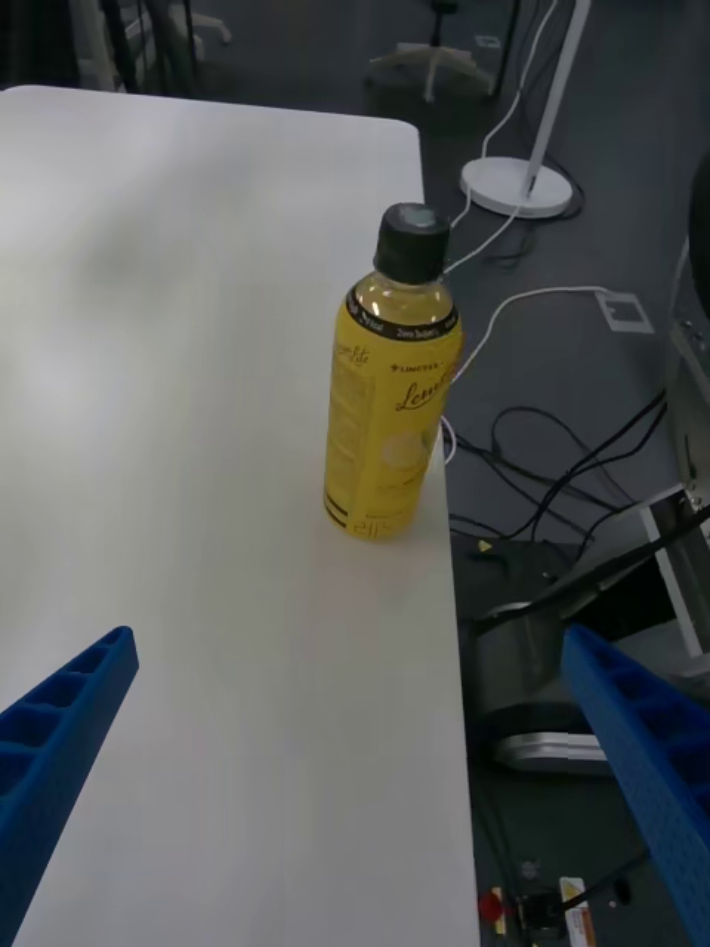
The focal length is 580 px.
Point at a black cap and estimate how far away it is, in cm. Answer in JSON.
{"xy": [413, 244], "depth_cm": 24.1}
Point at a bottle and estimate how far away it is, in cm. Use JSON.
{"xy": [398, 346], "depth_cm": 26.4}
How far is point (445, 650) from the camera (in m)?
0.339
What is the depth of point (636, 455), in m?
1.483
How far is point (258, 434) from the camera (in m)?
0.438
